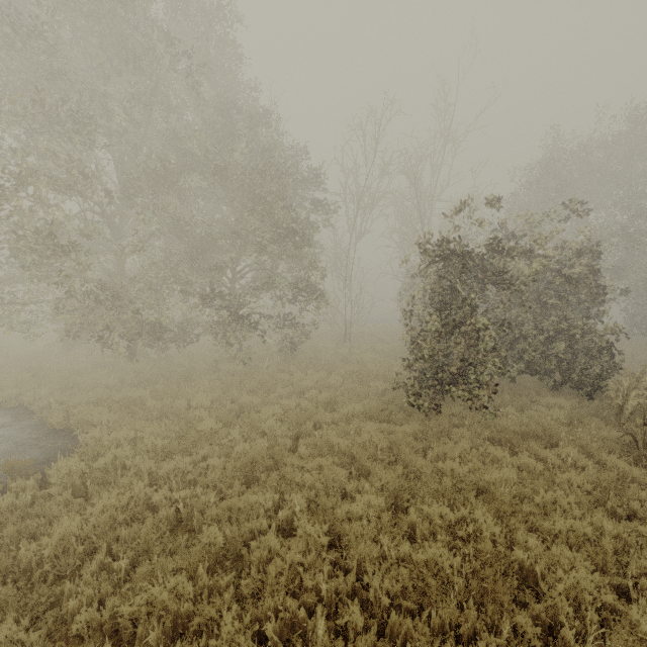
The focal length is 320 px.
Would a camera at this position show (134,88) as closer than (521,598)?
No

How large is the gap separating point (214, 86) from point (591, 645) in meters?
20.4

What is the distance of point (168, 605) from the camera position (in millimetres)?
3645

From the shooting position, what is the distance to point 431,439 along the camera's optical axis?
7664mm

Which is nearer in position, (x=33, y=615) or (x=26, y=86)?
(x=33, y=615)

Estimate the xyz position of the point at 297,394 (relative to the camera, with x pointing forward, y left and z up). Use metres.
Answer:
(11.20, 0.89, -2.47)

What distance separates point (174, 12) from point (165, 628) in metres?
17.9

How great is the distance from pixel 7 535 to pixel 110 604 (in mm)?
2230

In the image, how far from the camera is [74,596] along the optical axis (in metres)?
3.72

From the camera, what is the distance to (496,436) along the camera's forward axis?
7344 millimetres

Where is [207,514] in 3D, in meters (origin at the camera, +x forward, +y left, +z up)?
(4.96, 1.77, -2.92)

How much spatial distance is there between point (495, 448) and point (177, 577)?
21.7ft

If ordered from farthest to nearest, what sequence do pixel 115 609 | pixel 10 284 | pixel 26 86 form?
pixel 10 284 → pixel 26 86 → pixel 115 609

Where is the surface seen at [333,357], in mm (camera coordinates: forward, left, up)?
(15547, -462, -1628)

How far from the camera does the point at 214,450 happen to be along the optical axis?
23.9 feet

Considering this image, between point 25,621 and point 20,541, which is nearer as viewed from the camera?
point 25,621

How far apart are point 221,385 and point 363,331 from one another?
14602 mm

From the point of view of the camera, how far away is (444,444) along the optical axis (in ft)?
24.7

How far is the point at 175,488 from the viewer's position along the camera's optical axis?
6004 mm

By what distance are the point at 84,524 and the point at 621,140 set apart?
28419mm

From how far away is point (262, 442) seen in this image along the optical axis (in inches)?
295

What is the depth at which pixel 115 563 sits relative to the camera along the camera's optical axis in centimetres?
428

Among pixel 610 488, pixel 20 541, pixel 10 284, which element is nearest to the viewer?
pixel 20 541
